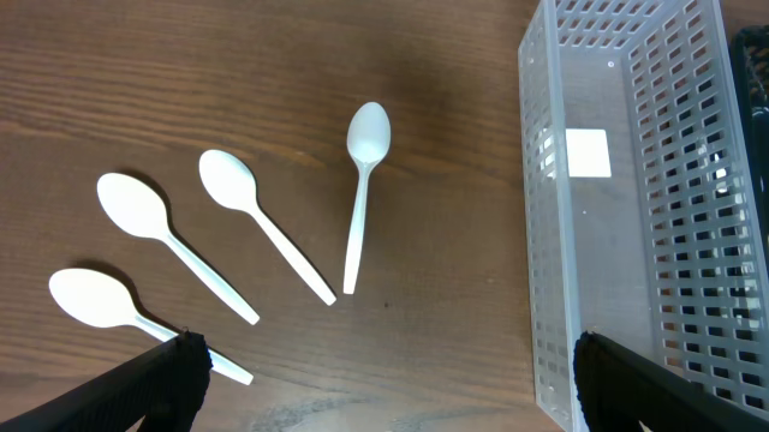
**Question:** For the next grasp on the white spoon at column 228, row 179, shift left or shift right?
**Answer:** left

**Question:** How far laterally do the gripper fingers have to travel to be aligned with the white container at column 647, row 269, in millimetres?
**Answer:** 223 mm to the right

**Question:** How far away along the pointing direction is the white container from the gripper fingertips, in millimetres?
**Answer:** approx. 208 mm

**Question:** How far does the hand need to go straight ahead to be even with the white spoon at column 228, row 179, in millimetres?
**Answer:** approx. 235 mm

